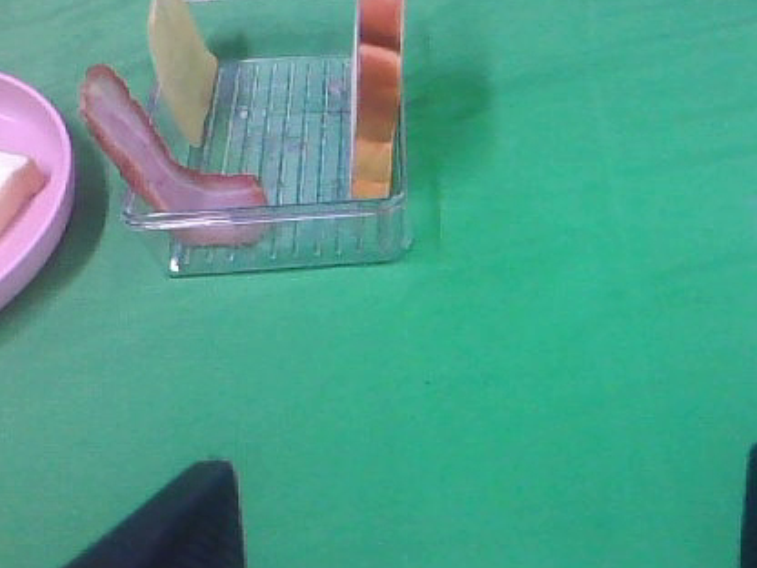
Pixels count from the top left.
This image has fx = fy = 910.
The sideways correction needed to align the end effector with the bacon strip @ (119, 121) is 161 mm left.
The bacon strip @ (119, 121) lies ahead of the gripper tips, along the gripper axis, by 326 mm.
